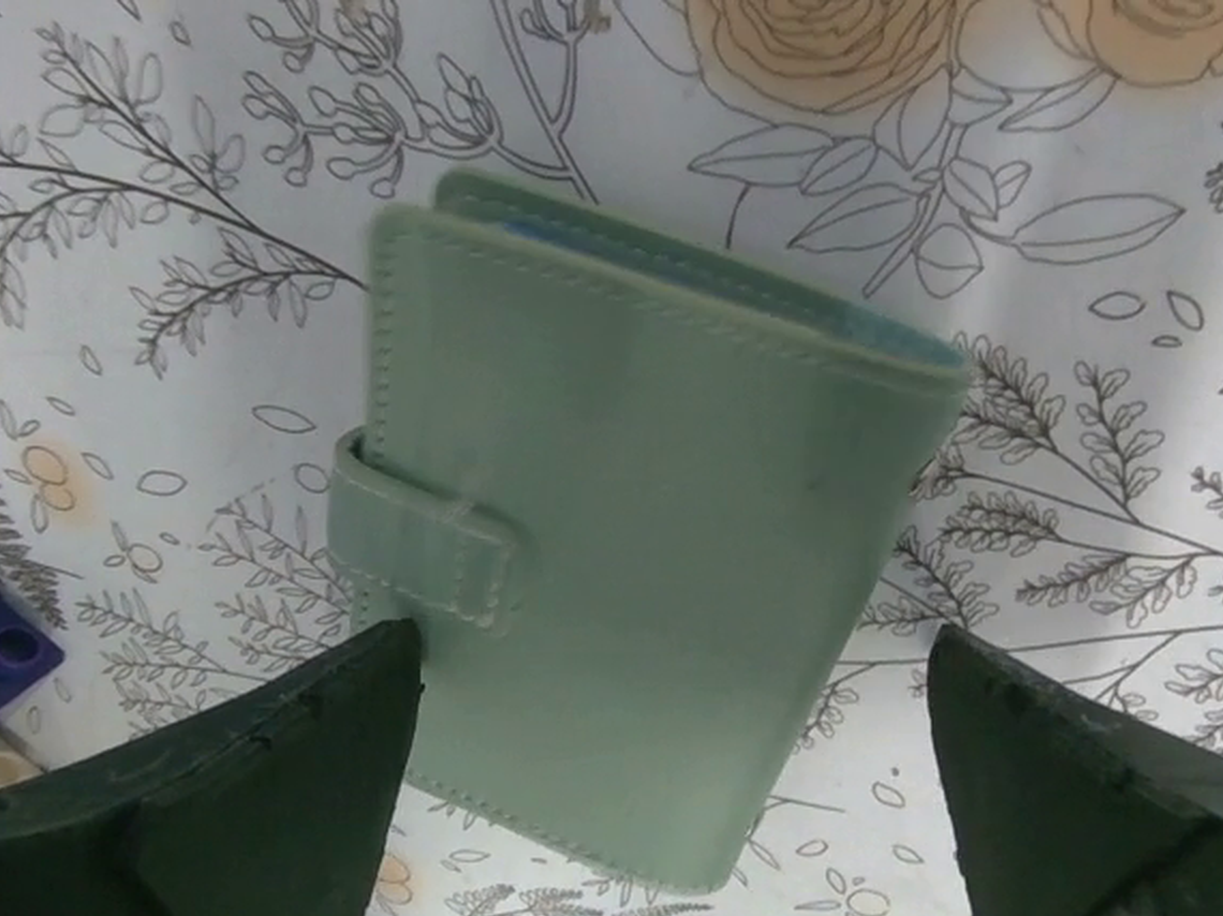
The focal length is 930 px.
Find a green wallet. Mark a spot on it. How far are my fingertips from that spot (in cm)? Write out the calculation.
Where the fingertips would meet: pixel (666, 641), depth: about 14.9 cm
Green wallet: pixel (640, 449), depth: about 12.3 cm
Ahead = object depth - fingertip depth = 12.3 - 14.9 = -2.6 cm
Right of the fingertips: about -0.3 cm
Down from the fingertips: about -2.9 cm
Distance = sqrt(ahead^2 + right^2 + down^2) = sqrt((-2.6)^2 + (-0.3)^2 + (-2.9)^2) = 3.9 cm
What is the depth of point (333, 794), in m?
0.112
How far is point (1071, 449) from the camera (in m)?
0.134
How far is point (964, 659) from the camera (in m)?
0.130
